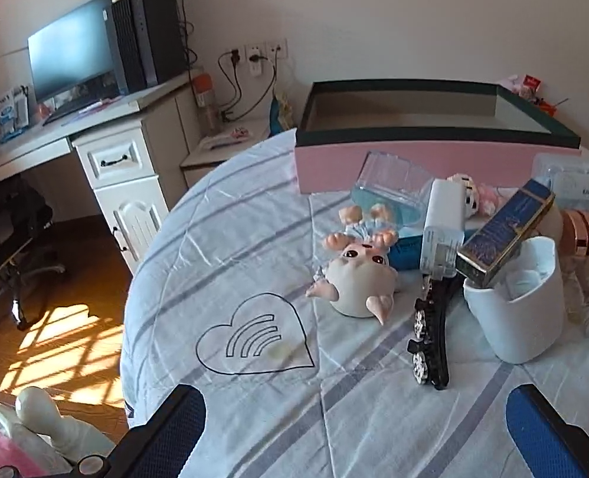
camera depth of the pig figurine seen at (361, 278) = 190 millimeters
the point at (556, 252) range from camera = 145 millimeters
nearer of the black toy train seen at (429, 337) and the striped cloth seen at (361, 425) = the striped cloth
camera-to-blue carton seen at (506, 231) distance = 167 millimeters
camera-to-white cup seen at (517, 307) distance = 142 millimeters
